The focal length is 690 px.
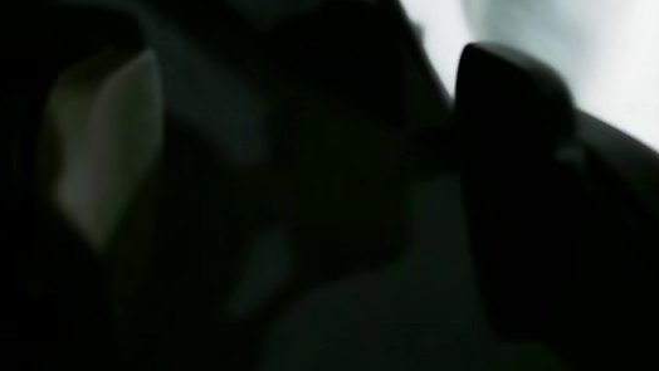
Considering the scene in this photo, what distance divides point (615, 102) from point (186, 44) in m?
0.132

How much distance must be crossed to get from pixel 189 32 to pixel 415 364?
118mm

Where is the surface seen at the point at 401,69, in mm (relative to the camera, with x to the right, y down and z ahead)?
(18, -30, 174)

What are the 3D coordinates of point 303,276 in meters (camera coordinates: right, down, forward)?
(-0.007, 0.023, 0.184)

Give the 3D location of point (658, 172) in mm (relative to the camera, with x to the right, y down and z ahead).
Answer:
(36, -2, 77)

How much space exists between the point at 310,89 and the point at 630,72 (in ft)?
0.344

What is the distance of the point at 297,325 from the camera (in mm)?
188

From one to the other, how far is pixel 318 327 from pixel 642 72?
0.123 meters

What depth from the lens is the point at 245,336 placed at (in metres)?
0.182

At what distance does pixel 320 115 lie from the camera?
0.558ft

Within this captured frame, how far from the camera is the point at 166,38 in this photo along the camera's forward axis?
5.92 inches

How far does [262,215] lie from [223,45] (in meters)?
0.044

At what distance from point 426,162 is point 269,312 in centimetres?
5.7

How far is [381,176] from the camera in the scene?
18.3 centimetres

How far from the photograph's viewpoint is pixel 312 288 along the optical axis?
0.186 metres

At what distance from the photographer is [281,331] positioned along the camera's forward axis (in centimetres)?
18.7

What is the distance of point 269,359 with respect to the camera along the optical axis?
0.188 m

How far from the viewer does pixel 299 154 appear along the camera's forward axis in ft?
0.562
